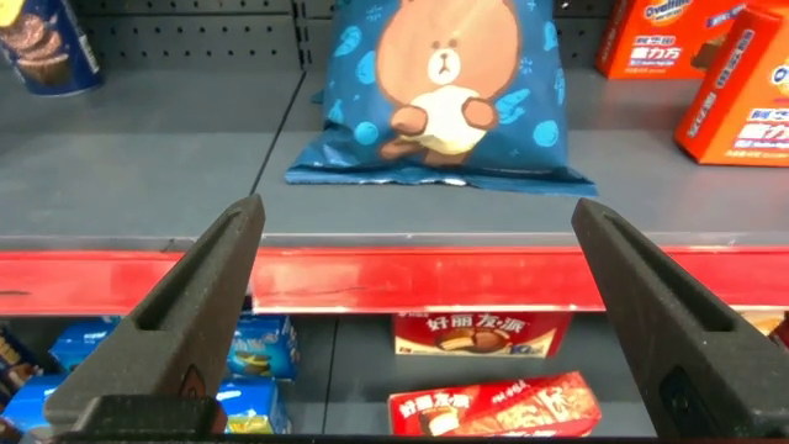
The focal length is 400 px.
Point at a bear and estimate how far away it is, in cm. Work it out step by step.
Location: (448, 53)
Edges: (377, 83), (509, 83)
Span in the image = 509 - 377 = 132 px
Real span ~ 8.5 cm
Distance from the camera = focal length * real span / span in the image = 400 * 8.5 / 132 = 25.8 cm
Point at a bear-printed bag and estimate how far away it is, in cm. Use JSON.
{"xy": [445, 88], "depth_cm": 26.1}
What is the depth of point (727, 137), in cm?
29.3
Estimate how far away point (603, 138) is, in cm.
34.5
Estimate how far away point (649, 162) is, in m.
0.314
